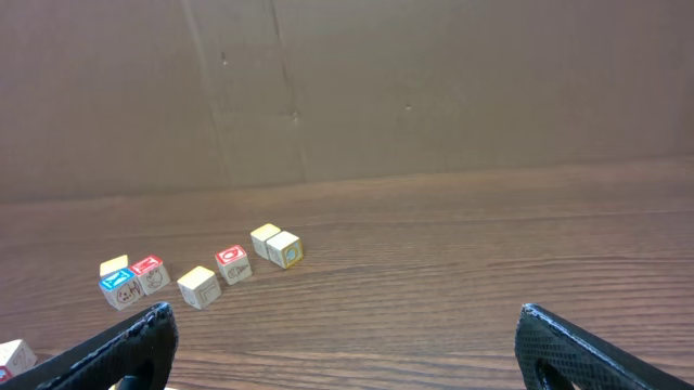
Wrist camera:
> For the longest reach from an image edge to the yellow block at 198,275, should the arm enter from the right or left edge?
right
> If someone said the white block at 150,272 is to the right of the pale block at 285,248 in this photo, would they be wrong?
yes
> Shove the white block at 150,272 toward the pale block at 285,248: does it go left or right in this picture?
right
